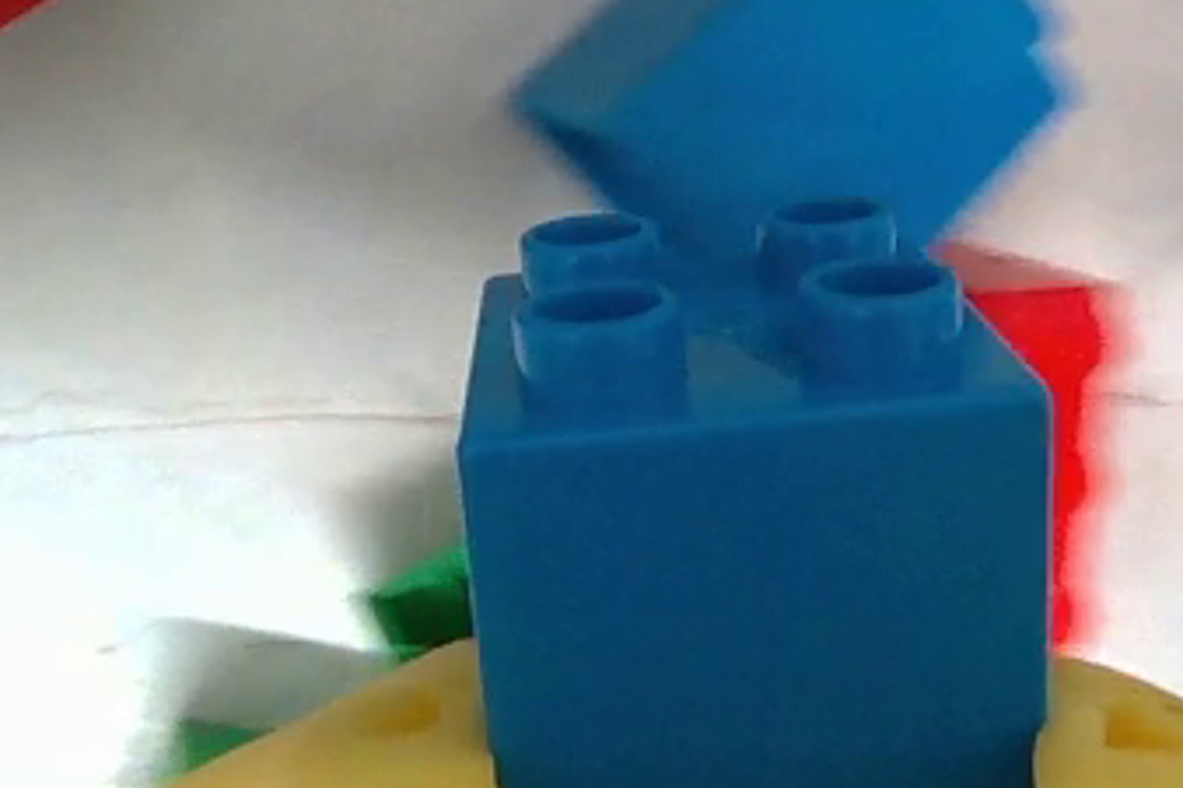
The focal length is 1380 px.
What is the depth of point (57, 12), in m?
0.124
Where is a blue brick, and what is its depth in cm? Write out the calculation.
Pixel: (761, 478)
Opposite edges: (482, 642), (1045, 580)
Size in the image = sqrt((1045 - 482)^2 + (642 - 580)^2) = 566 px
True size: about 2.9 cm
Distance from the camera = focal length * true size / size in the image = 1380 * 2.9 / 566 = 7.1 cm
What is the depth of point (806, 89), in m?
0.123
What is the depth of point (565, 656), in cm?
6.9
